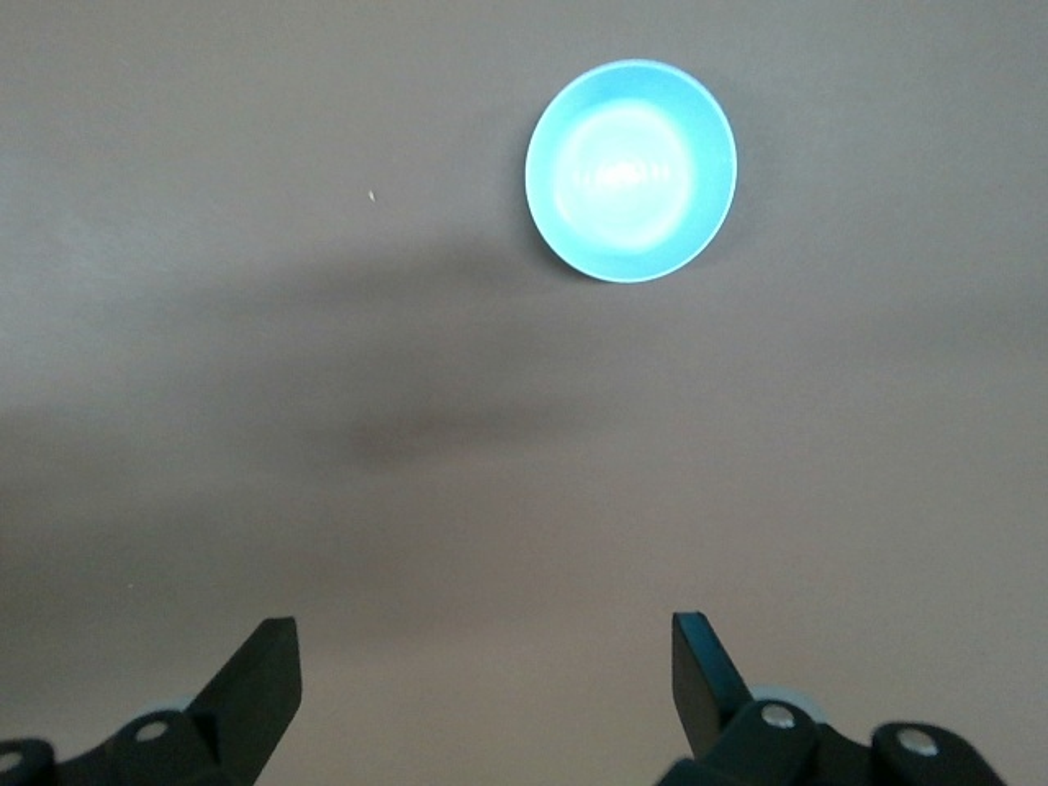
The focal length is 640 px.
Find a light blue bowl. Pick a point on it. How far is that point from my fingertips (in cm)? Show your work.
Where the fingertips would meet: at (486, 626), depth: about 16.4 cm
Light blue bowl: at (631, 151), depth: about 39.3 cm
Forward = object depth - fingertip depth = 39.3 - 16.4 = 22.9 cm
Right of the fingertips: about 7.5 cm
Down from the fingertips: about -21.1 cm
Distance = sqrt(forward^2 + right^2 + down^2) = sqrt(22.9^2 + 7.5^2 + (-21.1)^2) = 32.0 cm
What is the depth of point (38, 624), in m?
0.499
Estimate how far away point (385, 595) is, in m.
0.485
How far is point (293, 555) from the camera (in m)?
0.477
